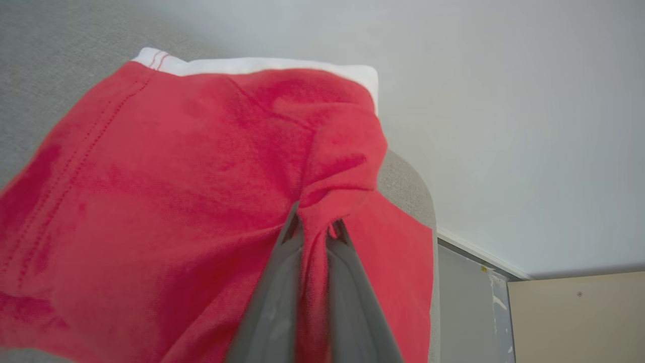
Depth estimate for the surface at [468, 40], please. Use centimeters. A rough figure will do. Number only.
29
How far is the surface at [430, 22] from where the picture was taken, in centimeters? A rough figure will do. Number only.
29
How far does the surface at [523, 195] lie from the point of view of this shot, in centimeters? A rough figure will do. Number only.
49
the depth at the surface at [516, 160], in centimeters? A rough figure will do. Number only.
42
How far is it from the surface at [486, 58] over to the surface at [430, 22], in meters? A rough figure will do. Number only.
0.09
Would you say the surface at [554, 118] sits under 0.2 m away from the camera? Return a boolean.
False
